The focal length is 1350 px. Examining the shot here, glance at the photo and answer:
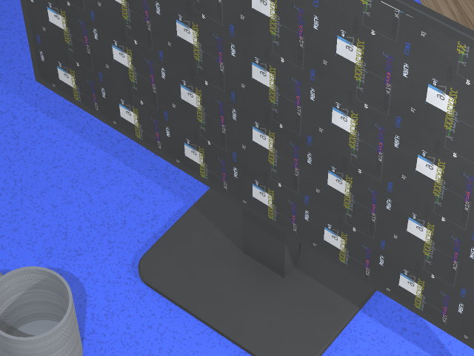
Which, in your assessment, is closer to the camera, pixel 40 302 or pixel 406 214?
pixel 406 214

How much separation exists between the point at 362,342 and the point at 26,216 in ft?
1.290

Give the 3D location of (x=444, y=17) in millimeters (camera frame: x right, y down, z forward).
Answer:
(151, -117, 985)

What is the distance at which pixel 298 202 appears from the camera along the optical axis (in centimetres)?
127.2

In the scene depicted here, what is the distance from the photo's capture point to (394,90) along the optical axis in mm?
1067

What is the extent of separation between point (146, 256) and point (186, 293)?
63 mm

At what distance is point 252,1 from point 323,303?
397 mm

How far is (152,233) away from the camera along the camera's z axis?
145.7cm

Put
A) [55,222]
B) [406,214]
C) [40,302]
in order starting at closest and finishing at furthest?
[406,214]
[40,302]
[55,222]

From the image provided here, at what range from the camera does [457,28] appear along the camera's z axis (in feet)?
3.207

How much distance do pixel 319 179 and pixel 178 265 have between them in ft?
0.844

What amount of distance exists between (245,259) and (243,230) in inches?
1.62

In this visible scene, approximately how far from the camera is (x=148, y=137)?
137.6 cm

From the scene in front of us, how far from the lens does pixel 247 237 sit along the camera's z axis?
55.15 inches

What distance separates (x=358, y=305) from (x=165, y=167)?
28.1cm

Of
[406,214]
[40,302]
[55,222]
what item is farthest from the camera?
[55,222]

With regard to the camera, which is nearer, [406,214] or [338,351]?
[406,214]

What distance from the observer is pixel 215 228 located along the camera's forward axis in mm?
1448

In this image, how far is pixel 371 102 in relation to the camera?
1.097 m

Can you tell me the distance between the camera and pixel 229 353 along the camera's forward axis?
1.364 m

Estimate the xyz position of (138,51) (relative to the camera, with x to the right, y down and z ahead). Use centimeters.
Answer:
(-9.4, -12.0, 127.9)

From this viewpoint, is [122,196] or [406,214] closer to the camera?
[406,214]

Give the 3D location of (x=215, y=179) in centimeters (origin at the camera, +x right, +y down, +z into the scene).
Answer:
(-2.2, 0.1, 134.4)
